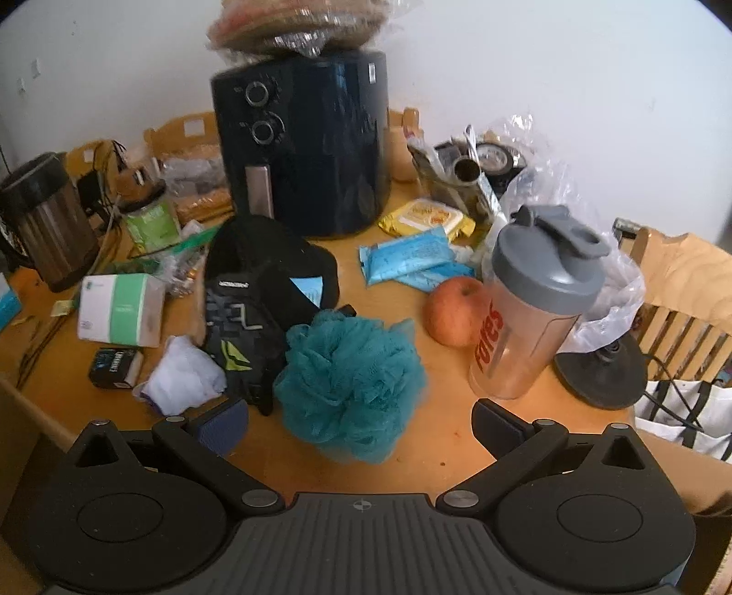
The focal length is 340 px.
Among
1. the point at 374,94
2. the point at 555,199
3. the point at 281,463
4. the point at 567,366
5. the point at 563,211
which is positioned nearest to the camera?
the point at 563,211

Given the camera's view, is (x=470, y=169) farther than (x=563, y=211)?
Yes

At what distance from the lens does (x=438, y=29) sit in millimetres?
487

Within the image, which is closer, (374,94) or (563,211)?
(563,211)

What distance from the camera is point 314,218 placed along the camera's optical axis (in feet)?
1.536

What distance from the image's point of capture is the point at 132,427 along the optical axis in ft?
0.988

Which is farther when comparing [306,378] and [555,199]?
[555,199]

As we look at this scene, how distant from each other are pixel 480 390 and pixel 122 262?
1.731ft

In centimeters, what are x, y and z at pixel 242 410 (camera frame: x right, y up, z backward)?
(-4.8, -3.8, -13.0)

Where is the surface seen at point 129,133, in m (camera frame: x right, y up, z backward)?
(-0.756, 0.601, -0.807)

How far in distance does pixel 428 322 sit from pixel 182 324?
1.003ft

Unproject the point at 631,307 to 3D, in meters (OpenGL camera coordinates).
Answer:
(0.274, 0.010, -0.270)

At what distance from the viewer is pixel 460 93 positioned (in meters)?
0.575

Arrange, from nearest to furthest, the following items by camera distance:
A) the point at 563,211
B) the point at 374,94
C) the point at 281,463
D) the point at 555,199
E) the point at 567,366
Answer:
the point at 563,211
the point at 281,463
the point at 567,366
the point at 555,199
the point at 374,94

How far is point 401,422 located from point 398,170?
1.730ft

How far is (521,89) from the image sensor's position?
0.529m

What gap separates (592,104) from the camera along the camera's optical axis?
490 millimetres

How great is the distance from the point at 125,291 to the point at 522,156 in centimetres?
62.4

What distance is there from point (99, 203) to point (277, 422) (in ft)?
2.323

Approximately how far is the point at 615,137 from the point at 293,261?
72.8 cm

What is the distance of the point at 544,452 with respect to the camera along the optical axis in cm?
7.7

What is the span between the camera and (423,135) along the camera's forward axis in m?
0.615

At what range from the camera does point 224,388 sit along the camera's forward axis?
1.045ft
